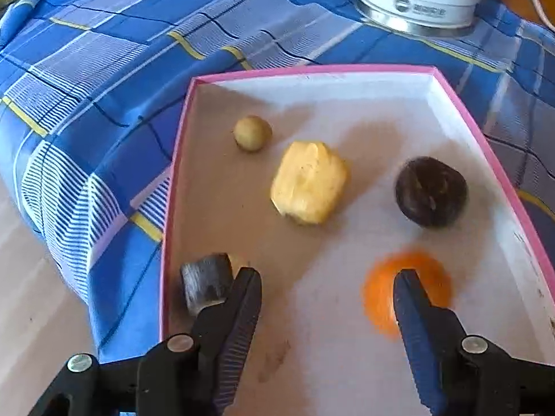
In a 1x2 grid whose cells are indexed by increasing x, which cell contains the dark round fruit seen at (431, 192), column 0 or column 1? column 1
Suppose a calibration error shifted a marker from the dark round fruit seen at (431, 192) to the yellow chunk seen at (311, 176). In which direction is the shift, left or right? left
